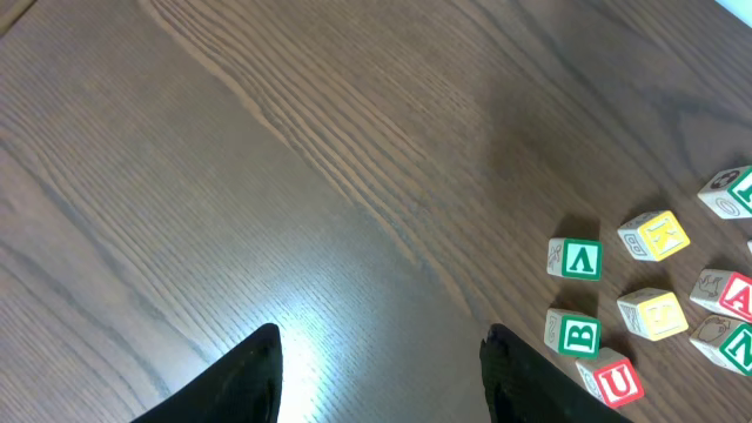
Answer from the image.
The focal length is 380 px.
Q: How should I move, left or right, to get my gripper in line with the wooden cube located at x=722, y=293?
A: Right.
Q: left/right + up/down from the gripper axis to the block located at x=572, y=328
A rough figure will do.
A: Right 15 centimeters and down 14 centimeters.
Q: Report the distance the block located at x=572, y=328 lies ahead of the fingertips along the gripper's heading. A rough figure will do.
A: 15 centimeters.
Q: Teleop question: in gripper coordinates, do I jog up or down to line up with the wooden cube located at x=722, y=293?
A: Down.
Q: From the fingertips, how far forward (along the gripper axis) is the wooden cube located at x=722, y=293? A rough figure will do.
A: 16 centimeters.
